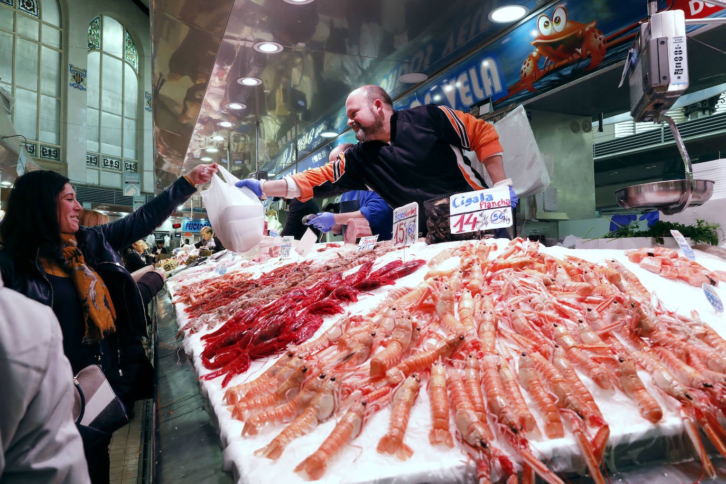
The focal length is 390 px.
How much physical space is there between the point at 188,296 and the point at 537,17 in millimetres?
4224

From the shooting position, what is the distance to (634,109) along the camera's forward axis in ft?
7.59

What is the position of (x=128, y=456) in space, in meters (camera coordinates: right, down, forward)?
(-1.90, 1.74, 3.16)

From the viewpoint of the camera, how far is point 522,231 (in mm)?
4879

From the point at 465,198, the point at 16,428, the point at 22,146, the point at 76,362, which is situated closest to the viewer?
the point at 16,428

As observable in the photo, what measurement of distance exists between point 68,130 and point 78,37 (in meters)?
3.80

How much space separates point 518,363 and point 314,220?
3.04 meters

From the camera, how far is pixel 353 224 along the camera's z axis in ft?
13.1

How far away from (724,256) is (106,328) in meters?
3.37

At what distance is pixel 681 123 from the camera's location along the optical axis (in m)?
6.30

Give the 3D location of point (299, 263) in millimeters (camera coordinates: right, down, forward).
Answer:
(-552, 187, 3420)

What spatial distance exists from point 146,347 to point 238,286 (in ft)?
13.0

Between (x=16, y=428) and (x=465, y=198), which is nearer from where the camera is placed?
(x=16, y=428)

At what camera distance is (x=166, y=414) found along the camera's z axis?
1321mm

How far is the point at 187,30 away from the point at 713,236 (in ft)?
12.7

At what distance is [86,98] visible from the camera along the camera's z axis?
1691cm

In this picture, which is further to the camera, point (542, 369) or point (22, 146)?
point (22, 146)

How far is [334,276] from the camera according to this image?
7.82ft

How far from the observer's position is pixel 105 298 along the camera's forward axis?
2.10 meters

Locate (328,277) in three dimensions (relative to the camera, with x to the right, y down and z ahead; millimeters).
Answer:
(-218, 224, 2461)

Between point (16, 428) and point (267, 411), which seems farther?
point (267, 411)

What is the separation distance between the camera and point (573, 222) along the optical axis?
4914 millimetres

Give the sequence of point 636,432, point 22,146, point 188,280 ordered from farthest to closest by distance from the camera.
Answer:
point 22,146
point 188,280
point 636,432
